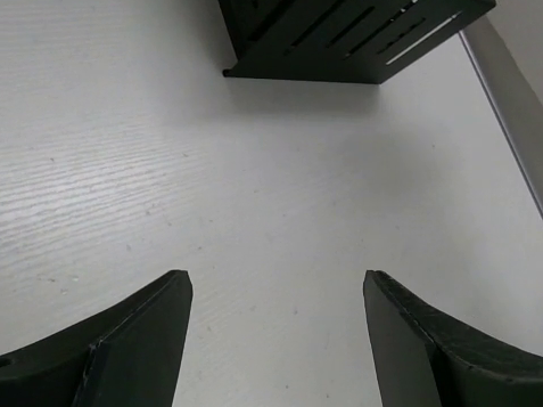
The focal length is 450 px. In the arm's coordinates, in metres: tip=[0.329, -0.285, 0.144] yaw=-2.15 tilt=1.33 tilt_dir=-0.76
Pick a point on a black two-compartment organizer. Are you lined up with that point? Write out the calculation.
Black two-compartment organizer: at (331, 16)
Where the gripper would land if lowered straight down: (146, 332)
Error right in the image: about 0.070 m
Error up in the image: about 0.201 m
Image right, in the arm's axes = (cos(yaw), sin(yaw)) = (cos(-2.15), sin(-2.15)) = (-0.547, -0.837)
Image up, in the arm's axes = (-sin(yaw), cos(yaw)) = (0.837, -0.547)
Move = error right * image right + error up * image up = 0.070 * (-0.547, -0.837) + 0.201 * (0.837, -0.547) = (0.130, -0.169) m
New position = tip + move = (0.329, -0.285) + (0.130, -0.169) = (0.459, -0.454) m
Distance to move = sqrt(0.130^2 + (-0.169)^2) = 0.213 m
Lined up (within 0.02 m)? 0.213 >= 0.02, so no
